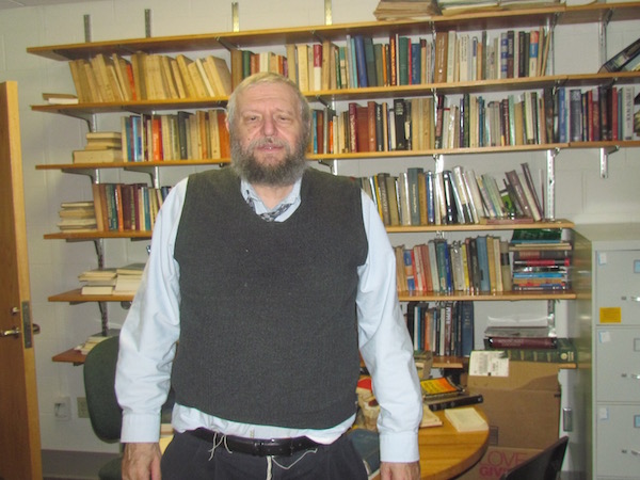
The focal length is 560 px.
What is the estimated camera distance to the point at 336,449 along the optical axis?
1.29 meters

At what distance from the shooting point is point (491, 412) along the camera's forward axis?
8.07 feet

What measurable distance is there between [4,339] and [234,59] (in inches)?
67.1

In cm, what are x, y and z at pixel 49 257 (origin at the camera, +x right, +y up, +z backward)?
(-163, -11, -339)

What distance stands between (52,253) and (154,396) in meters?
2.42

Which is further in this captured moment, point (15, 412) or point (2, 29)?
point (2, 29)

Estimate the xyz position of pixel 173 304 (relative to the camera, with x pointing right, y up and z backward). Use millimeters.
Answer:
(-356, -157, -1361)

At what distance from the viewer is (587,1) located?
2852 millimetres

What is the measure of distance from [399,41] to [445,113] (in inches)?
16.4

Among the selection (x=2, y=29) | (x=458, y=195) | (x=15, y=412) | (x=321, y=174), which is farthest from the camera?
(x=2, y=29)

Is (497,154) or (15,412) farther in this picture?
(497,154)

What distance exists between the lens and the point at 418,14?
2646 mm

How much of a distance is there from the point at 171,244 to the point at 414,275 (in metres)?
1.76

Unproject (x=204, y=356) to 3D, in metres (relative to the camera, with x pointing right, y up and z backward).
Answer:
(-0.26, -0.26, -1.26)

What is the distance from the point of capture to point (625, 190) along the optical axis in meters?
2.89

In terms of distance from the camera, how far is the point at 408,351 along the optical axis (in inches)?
52.6

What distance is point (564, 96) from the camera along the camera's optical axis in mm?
2674

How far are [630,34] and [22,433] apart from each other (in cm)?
339

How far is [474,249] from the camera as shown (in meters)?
2.84

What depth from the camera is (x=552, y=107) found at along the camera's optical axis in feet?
8.75

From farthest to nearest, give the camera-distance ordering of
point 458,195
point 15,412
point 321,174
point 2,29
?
point 2,29 > point 458,195 > point 15,412 > point 321,174

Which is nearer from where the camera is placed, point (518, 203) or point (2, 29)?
point (518, 203)

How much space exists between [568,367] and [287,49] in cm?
207
